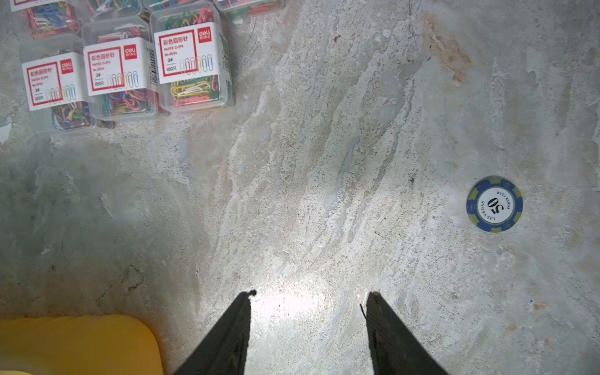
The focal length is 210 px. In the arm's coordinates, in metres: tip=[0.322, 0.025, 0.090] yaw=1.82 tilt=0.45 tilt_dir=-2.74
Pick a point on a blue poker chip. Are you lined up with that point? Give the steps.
Blue poker chip: pixel (494, 201)
Spot straight below the gripper: (313, 246)
Gap right in the picture ≈ 0.143 m
Gap up in the picture ≈ 0.038 m
Picture right, in the arm's axes = (cos(yaw), sin(yaw)) = (cos(1.82), sin(1.82)) = (-0.247, 0.969)
Picture up, in the arm's axes = (-sin(yaw), cos(yaw)) = (-0.969, -0.247)
Move = gap right × picture right + gap up × picture up = 0.143 × (-0.247, 0.969) + 0.038 × (-0.969, -0.247) = (-0.072, 0.129) m
Goal = tip + move = (0.322, 0.025) + (-0.072, 0.129) = (0.250, 0.154) m
Distance to move = √((-0.072)² + 0.129²) = 0.148 m
Lined up (within 0.02 m)? 0.148 ≥ 0.02, so no
